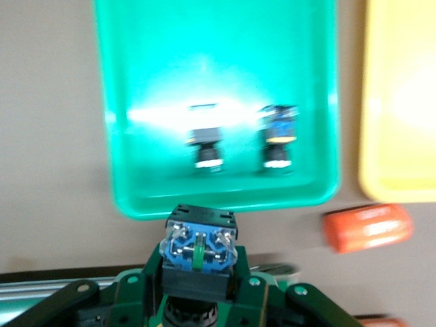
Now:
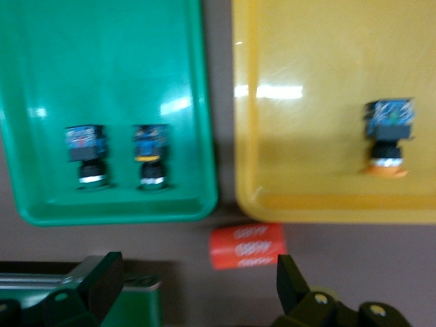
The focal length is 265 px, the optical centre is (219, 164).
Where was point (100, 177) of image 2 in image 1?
[221, 161]
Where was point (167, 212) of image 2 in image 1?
[289, 197]
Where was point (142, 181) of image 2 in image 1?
[266, 165]
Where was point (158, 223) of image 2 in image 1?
[270, 212]
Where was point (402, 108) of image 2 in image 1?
out of view
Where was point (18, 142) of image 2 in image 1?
[121, 123]
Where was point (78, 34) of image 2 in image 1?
[200, 11]
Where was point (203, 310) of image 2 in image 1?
hidden
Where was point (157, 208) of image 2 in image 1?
[277, 194]
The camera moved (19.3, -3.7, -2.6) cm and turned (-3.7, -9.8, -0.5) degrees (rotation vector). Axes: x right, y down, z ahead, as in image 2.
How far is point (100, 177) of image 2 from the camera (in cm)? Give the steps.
Same point in image 1: (221, 161)
Lens distortion: small
Without the rotation = (221, 161) rotated by (3.7, 9.8, 0.5) degrees = (267, 144)
Shift in x = 267 − 100 = 167 px
Pixels from centre = 267 − 219 = 48 px
Depth = (focal length × move right − pixels from centre × move ahead) / shift = (265 × 19.3 − 48 × (-2.6)) / 167 = (5114.5 − (-124.8)) / 167 = 5239.3 / 167 = 31.4 cm
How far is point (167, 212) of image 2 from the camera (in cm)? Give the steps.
Same point in image 1: (289, 197)
Lens distortion: small
Without the rotation = (289, 197) rotated by (3.7, 9.8, 0.5) degrees = (339, 182)
Shift in x = 339 − 167 = 172 px
Pixels from centre = 339 − 219 = 120 px
Depth = (focal length × move right − pixels from centre × move ahead) / shift = (265 × 19.3 − 120 × (-2.6)) / 172 = (5114.5 − (-312)) / 172 = 5426.5 / 172 = 31.5 cm
